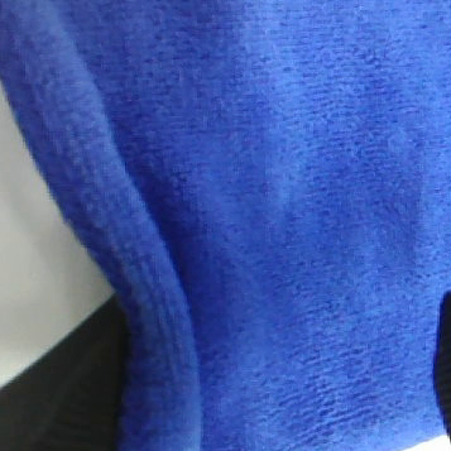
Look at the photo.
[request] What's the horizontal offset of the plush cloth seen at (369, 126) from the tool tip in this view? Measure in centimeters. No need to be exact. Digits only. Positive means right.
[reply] 2
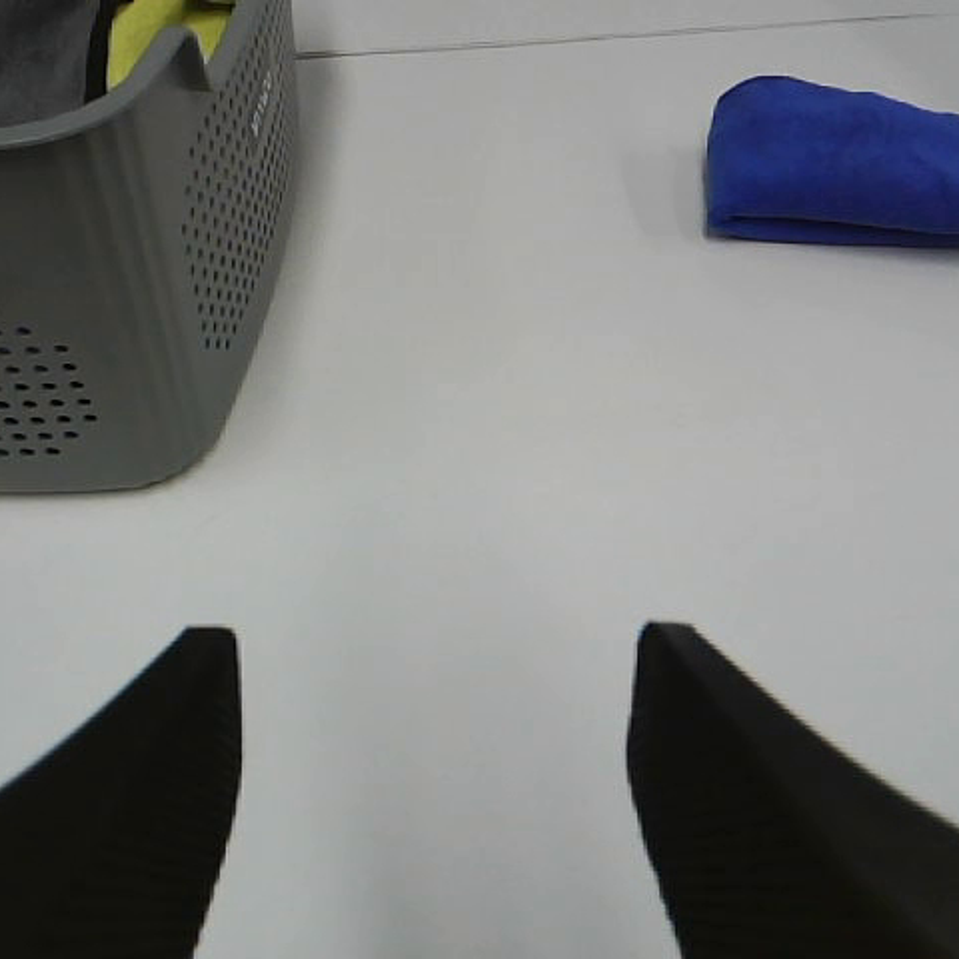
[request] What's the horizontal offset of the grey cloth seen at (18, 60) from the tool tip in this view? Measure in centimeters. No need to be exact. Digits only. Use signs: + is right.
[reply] -18
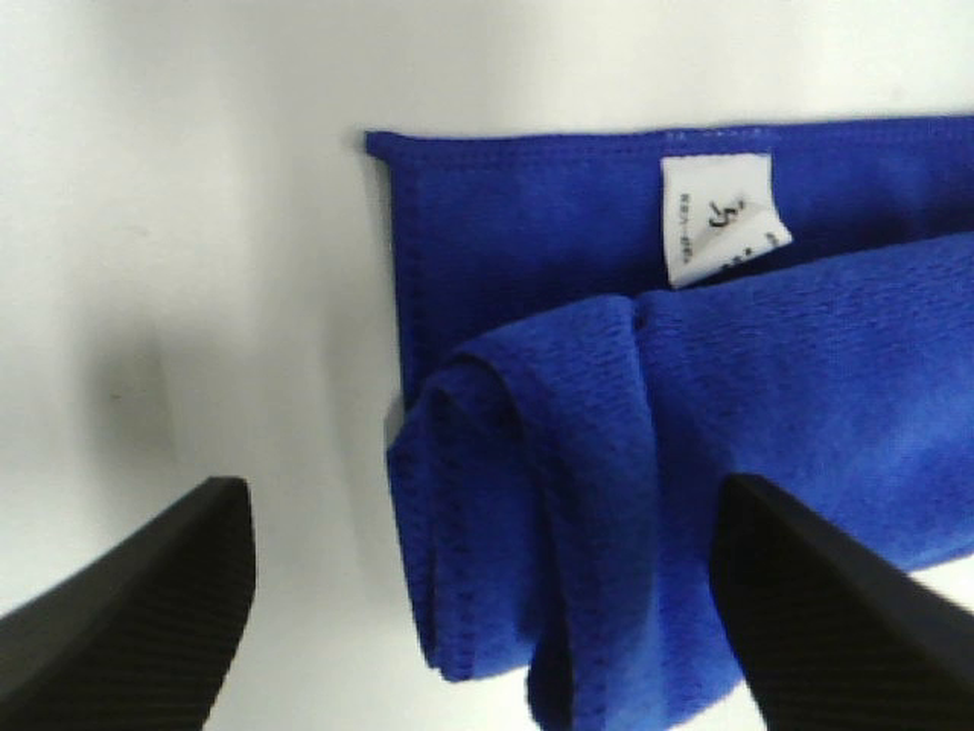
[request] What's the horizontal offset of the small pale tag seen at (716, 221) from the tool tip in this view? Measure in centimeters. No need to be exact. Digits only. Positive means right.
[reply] 5
